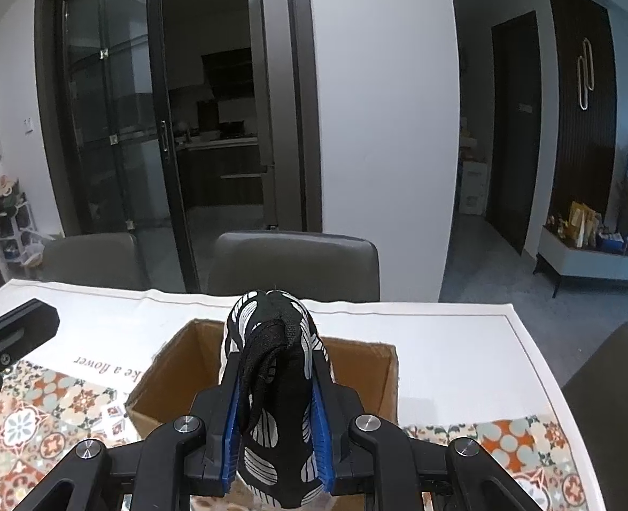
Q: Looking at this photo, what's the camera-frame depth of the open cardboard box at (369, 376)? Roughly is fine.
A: Approximately 33 centimetres.
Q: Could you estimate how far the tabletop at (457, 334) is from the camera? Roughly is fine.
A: Roughly 55 centimetres.
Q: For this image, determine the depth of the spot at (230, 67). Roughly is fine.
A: I'd estimate 299 centimetres.
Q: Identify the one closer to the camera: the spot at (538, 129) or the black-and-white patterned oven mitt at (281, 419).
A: It looks like the black-and-white patterned oven mitt at (281, 419) is nearer.
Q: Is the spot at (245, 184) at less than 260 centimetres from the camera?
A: No
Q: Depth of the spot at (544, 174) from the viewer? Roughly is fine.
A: 201 centimetres.
